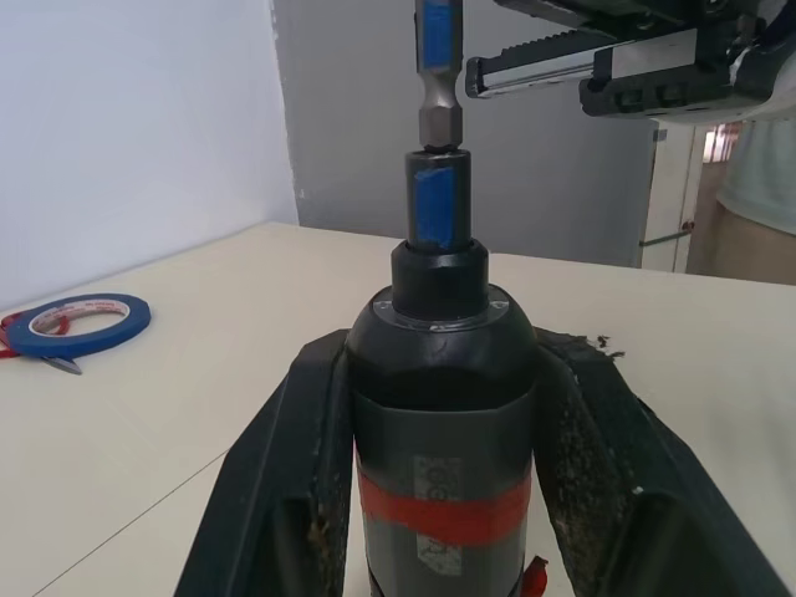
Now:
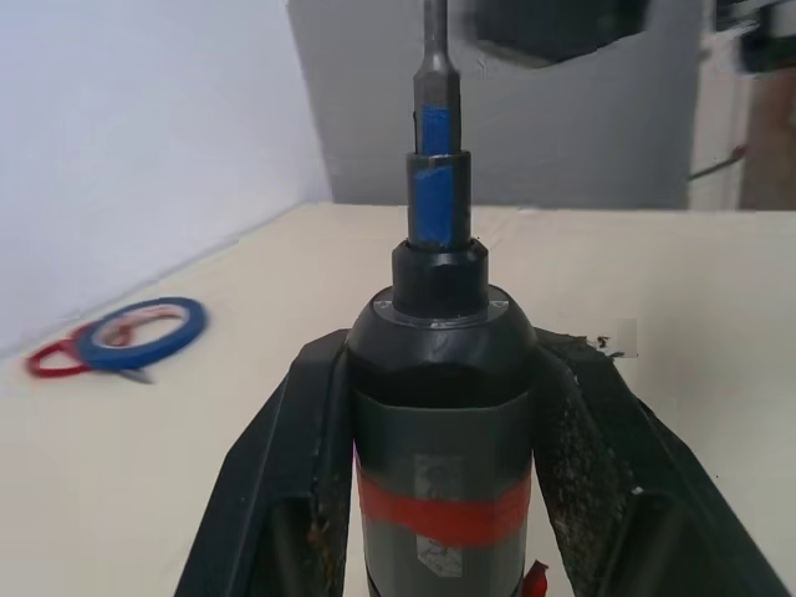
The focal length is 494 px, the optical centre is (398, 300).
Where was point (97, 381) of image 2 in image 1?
[24, 367]
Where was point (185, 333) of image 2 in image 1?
[127, 329]
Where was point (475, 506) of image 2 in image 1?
on the gripper
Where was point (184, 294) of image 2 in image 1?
[130, 292]
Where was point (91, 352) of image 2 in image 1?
[24, 338]
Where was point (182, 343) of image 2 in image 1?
[123, 338]
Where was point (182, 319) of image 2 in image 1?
[125, 315]
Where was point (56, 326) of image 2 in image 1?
out of view
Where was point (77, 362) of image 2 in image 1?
[5, 347]
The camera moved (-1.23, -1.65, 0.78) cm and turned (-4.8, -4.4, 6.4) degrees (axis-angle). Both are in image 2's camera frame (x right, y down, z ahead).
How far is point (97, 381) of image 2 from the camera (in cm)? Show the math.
In image 1: (24, 367)
Lens distortion: small
Corrected for the turn = (24, 367) rotated by (4.8, 4.4, -6.4) degrees = (91, 360)
Parallax in y = 360 - 381 = -21 px
Pixels from centre = 360 - 300 = 60 px
Depth = (focal length · move down - pixels from centre · move ahead) / parallax = (494 · (-1.65) - 60 · 0.78) / (-21) = (-815.1 - 46.8) / (-21) = -861.9 / (-21) = 41.0 cm
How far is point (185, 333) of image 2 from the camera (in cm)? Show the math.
In image 1: (127, 329)
Lens distortion: small
Corrected for the turn = (127, 329) rotated by (4.8, 4.4, -6.4) degrees = (178, 314)
Parallax in y = 314 - 333 = -19 px
Pixels from centre = 314 - 300 = 14 px
Depth = (focal length · move down - pixels from centre · move ahead) / parallax = (494 · (-1.65) - 14 · 0.78) / (-19) = (-815.1 - 10.92) / (-19) = -826.02 / (-19) = 43.5 cm
